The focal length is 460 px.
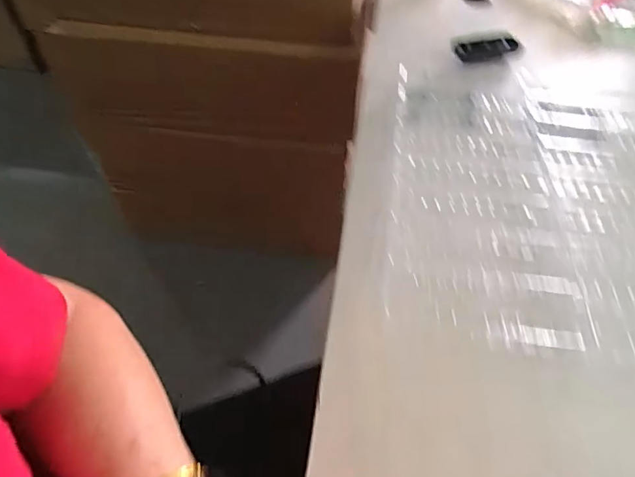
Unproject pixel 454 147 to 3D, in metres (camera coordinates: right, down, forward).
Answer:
(0.166, -0.110, 0.530)

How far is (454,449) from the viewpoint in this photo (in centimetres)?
34.5

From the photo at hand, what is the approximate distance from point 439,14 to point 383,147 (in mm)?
476

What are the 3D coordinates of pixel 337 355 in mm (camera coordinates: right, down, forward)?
(18, 94, 390)

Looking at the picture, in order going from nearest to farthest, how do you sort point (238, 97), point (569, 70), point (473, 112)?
point (473, 112)
point (569, 70)
point (238, 97)

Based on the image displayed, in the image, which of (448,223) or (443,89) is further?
(443,89)

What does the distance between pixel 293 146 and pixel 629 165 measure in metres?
0.701

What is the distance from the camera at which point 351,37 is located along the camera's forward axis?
2.835ft

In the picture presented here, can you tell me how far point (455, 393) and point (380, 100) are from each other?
392 millimetres

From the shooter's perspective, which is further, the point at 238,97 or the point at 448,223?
the point at 238,97

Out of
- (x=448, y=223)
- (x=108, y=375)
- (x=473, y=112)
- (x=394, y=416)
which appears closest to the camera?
(x=108, y=375)

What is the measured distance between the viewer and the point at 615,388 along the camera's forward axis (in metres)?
0.348

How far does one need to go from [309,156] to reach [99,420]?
2.615ft

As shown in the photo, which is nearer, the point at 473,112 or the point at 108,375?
the point at 108,375

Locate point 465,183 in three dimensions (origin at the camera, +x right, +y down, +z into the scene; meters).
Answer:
(0.169, -0.063, 0.503)

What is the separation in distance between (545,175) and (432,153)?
12.6 cm

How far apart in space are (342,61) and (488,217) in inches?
21.69

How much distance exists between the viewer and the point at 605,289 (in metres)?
0.412

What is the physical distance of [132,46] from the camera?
0.954 m

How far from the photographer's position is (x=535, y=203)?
44.5cm

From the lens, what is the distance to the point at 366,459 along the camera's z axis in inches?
13.55

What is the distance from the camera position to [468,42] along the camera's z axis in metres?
0.686

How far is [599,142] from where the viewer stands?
50.8 cm
